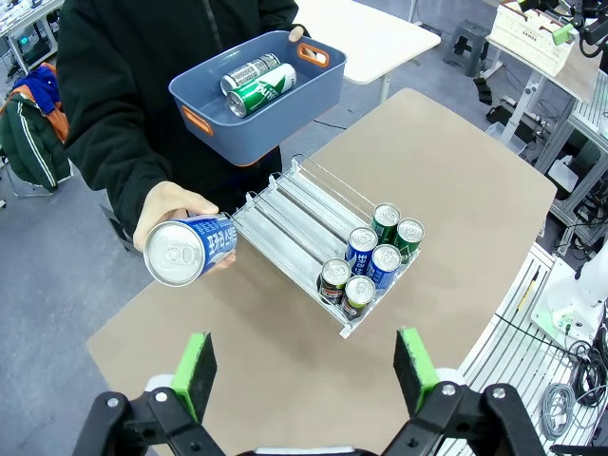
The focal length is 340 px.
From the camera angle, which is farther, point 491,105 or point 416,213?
point 491,105

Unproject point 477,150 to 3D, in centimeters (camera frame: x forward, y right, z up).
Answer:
(89.6, 50.3, 23.4)

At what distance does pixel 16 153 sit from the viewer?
149.6 cm

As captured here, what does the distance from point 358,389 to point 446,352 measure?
19.4cm

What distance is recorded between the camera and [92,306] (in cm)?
157.3

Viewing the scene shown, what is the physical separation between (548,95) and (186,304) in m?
3.408

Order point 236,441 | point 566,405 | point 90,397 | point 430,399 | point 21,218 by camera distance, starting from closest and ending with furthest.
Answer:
point 430,399 → point 236,441 → point 566,405 → point 90,397 → point 21,218

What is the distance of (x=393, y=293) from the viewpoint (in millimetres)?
691

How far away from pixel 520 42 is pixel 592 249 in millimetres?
1342

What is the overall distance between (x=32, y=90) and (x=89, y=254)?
3.508 feet

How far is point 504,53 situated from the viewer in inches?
111.62

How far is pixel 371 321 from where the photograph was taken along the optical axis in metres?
0.661

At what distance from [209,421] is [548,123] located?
298.5cm

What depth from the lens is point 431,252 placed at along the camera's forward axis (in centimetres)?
73.7

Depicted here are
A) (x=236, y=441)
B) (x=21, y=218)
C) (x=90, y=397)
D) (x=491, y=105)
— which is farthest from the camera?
(x=491, y=105)

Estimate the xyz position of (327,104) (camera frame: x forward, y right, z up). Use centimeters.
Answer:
(60.5, 4.0, 23.3)

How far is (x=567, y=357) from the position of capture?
0.702 m

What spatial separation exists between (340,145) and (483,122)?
1949mm

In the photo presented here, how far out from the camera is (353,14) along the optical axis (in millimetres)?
1342

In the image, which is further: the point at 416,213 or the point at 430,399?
the point at 416,213

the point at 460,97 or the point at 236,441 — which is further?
the point at 460,97

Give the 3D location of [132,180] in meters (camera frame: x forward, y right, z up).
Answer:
(0.457, -0.255, 0.074)

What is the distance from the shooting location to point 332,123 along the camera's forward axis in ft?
7.368
